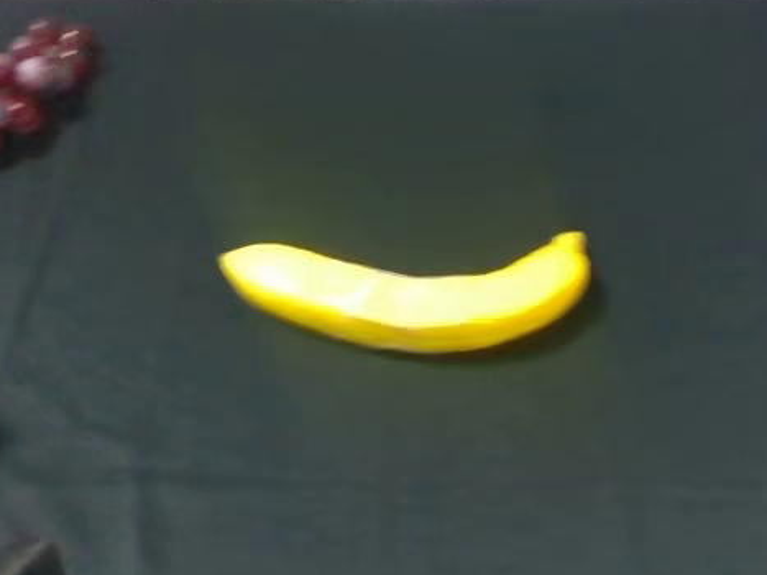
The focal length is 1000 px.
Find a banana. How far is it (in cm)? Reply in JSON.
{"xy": [353, 303], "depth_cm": 48.9}
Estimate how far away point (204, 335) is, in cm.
51.5
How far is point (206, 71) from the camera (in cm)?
62.8
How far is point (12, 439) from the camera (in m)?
0.481
